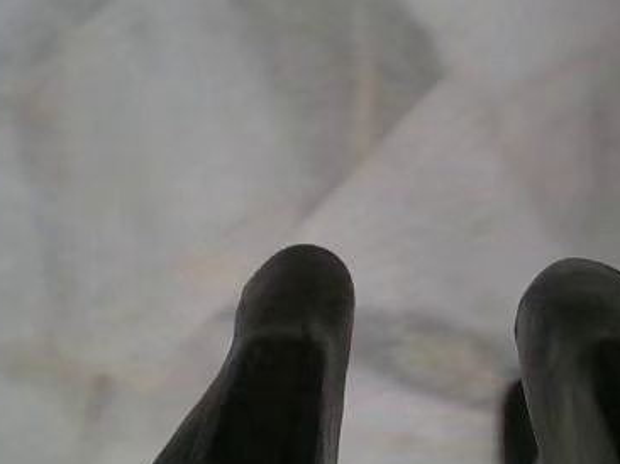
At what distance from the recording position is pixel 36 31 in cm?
84.4

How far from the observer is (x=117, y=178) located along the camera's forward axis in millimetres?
777

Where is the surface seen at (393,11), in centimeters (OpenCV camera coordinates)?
(8.3, -21.6, 67.9)

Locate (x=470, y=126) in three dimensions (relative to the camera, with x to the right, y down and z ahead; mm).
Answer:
(153, -101, 649)

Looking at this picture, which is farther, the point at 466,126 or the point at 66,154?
the point at 66,154

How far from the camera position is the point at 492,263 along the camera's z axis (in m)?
0.631

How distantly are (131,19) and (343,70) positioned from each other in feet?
0.895

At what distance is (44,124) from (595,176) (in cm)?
60.5

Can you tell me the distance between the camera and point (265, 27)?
0.726 meters

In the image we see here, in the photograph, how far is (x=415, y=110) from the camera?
663mm

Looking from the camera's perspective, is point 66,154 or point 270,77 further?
point 66,154

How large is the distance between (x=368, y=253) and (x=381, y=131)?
0.391ft

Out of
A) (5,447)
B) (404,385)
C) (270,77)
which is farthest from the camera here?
(5,447)

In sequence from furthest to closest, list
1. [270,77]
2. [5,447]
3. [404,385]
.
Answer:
[5,447] > [270,77] > [404,385]

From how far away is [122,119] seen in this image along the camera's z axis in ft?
2.594

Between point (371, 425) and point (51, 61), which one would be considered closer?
point (371, 425)

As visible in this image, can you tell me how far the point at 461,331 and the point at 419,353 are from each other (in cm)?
4.5

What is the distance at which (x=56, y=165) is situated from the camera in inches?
31.93

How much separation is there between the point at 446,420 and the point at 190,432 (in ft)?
1.958

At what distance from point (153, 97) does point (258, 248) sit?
0.218 meters

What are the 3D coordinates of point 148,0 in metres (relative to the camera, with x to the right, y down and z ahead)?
(-0.178, -0.257, 0.803)

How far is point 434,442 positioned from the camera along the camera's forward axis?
2.060 feet

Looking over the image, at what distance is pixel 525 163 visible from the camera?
63.2 centimetres
